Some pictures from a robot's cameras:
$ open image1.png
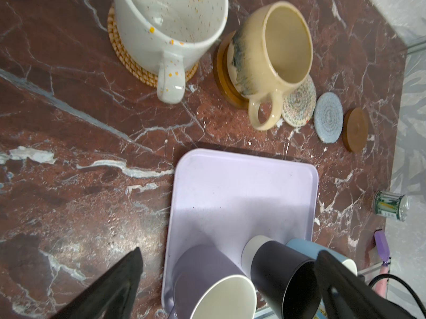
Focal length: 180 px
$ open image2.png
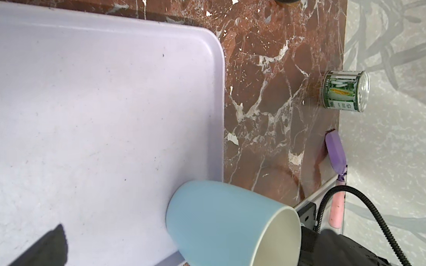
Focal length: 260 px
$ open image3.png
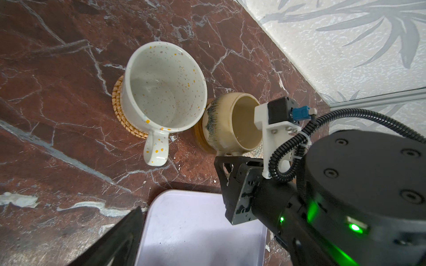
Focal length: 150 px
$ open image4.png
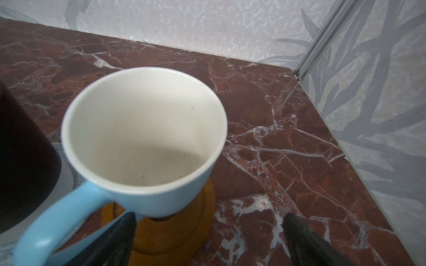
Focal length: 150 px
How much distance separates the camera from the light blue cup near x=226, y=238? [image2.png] Around 20.7 centimetres.
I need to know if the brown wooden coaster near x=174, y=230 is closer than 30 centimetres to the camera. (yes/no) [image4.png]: Yes.
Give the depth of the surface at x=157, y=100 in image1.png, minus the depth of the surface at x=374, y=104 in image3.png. -42.7 centimetres.
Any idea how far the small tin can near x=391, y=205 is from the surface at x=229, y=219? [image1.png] Around 53.4 centimetres.
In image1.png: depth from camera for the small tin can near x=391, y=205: Around 48.4 centimetres.
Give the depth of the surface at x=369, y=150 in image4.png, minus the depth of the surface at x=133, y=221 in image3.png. 20.2 centimetres.
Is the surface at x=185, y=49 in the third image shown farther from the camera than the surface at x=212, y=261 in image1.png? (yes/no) Yes.
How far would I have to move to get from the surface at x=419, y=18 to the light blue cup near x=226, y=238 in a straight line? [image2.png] Around 63.7 centimetres.
